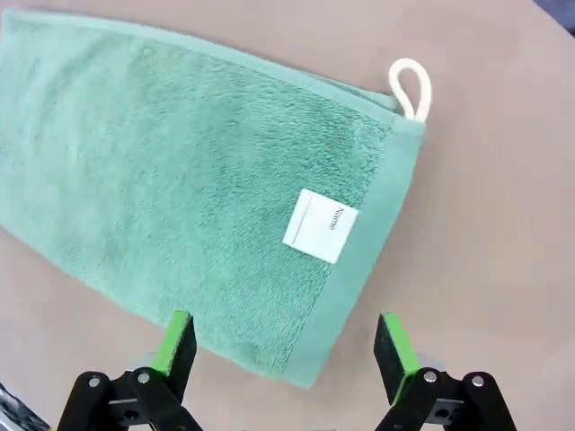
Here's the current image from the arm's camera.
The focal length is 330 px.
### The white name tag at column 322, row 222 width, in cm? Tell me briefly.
Roughly 3.2 centimetres.

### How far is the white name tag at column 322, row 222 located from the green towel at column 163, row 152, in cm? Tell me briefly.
It's about 10.1 centimetres.

